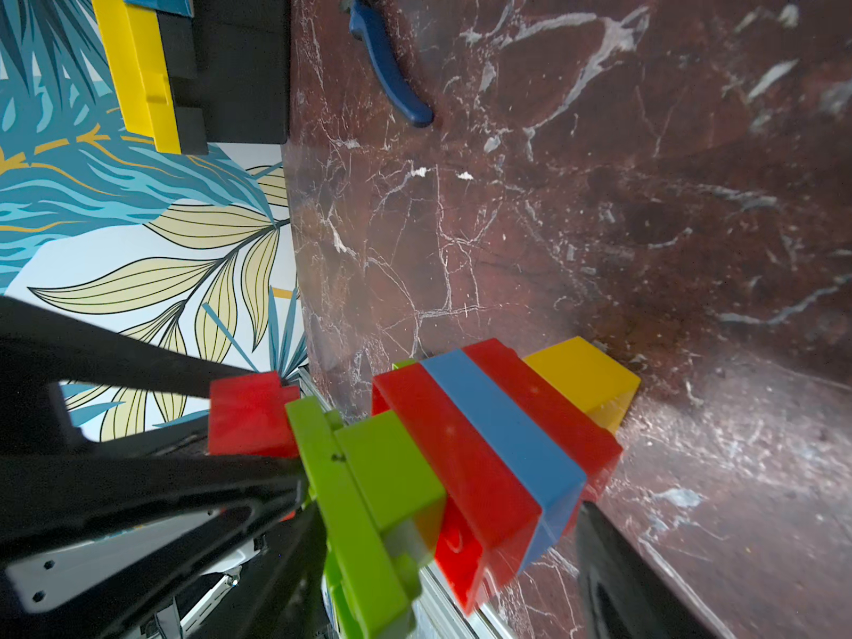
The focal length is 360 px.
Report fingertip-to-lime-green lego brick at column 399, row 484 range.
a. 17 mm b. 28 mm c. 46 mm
a. 17 mm
